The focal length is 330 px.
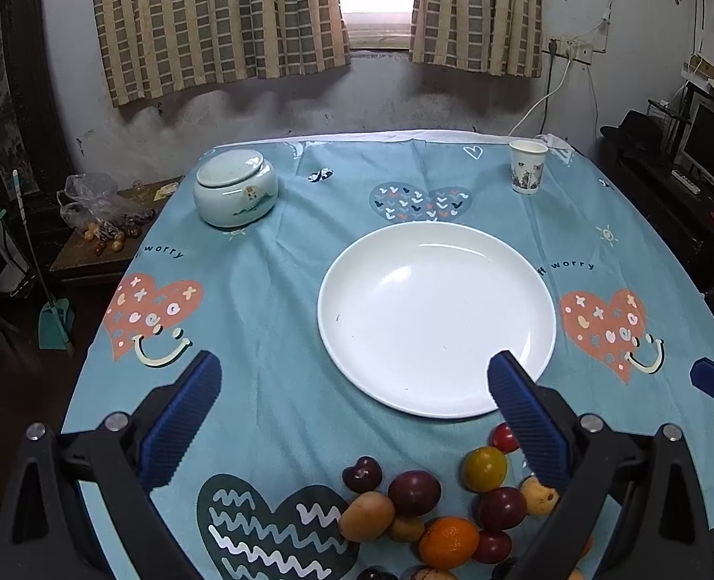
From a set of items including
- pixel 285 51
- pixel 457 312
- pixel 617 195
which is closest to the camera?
pixel 457 312

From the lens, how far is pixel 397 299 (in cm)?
37.2

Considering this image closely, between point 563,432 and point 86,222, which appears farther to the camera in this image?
point 86,222

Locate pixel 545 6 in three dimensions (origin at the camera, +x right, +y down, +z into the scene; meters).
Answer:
(0.674, -0.962, 0.690)

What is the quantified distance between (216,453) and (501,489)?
9.62 inches

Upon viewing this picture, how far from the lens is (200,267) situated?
0.41m

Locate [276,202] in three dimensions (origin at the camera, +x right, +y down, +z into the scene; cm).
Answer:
(-13.0, -14.0, 51.2)

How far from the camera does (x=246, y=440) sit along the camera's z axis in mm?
268

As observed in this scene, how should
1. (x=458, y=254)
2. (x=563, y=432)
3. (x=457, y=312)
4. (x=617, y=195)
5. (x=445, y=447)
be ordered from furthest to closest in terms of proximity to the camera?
(x=617, y=195)
(x=458, y=254)
(x=457, y=312)
(x=445, y=447)
(x=563, y=432)

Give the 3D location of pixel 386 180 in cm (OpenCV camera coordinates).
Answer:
(5.1, -18.7, 54.6)

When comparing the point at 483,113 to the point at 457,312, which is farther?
the point at 483,113

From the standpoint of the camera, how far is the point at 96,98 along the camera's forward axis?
0.85 m

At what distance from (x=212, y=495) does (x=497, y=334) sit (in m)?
0.32

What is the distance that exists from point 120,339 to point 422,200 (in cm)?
47.6

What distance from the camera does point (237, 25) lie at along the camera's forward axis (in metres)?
0.70

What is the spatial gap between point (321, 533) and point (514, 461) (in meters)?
0.18

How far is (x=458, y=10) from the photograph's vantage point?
668mm

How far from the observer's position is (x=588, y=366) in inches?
11.72

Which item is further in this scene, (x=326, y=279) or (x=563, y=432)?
(x=326, y=279)

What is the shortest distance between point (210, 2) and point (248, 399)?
1.05 metres

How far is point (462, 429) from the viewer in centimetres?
27.3

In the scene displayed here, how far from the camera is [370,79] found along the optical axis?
95.5 centimetres

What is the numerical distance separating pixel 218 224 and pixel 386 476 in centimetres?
40.3
